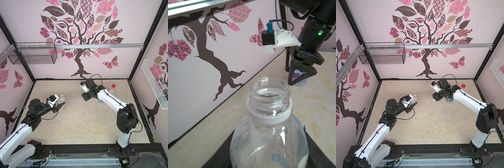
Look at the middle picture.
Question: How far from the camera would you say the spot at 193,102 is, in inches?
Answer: 20.9

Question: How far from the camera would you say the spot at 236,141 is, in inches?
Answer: 2.8

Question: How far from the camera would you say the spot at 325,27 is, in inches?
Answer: 6.4

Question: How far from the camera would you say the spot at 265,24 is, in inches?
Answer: 26.3

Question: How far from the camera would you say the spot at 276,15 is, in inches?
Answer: 27.6

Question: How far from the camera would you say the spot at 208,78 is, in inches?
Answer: 21.5

